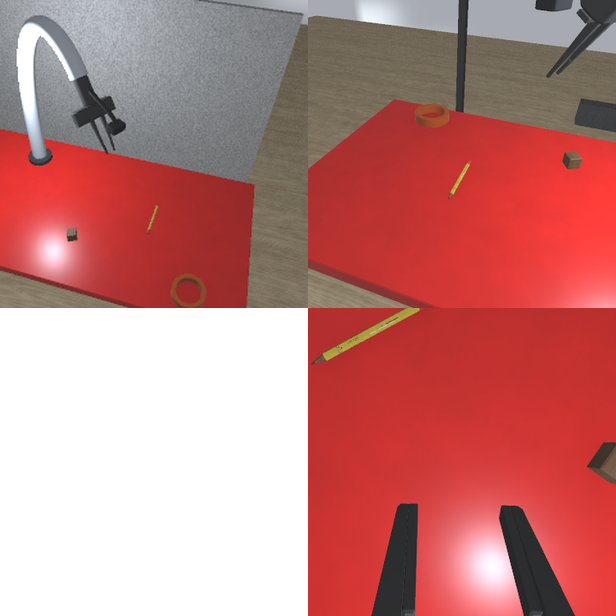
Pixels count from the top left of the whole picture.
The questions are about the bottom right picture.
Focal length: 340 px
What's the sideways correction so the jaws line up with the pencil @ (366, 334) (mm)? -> That's 67 millimetres left.
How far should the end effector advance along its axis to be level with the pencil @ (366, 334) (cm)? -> Around 28.3 centimetres to go.
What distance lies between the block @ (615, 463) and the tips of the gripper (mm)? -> Something like 287 millimetres.
